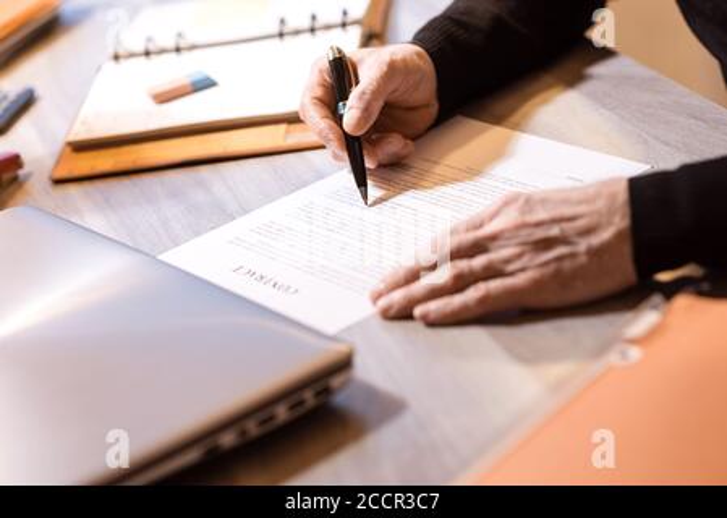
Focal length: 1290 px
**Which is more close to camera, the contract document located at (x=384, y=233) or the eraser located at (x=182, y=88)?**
The contract document.

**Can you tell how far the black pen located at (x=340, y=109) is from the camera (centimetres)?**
Roughly 79.3 cm.

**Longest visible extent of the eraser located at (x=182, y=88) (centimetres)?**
Roughly 4.6 cm.

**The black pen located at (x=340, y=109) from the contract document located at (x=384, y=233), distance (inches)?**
Roughly 4.1 in.

